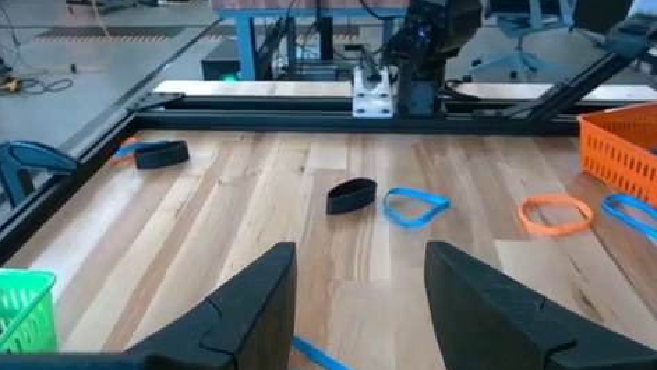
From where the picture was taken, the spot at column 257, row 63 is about 6 feet away.
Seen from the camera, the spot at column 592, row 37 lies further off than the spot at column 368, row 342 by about 11 feet.
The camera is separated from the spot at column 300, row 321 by 1 foot.
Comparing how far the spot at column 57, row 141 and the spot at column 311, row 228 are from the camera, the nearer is the spot at column 311, row 228.
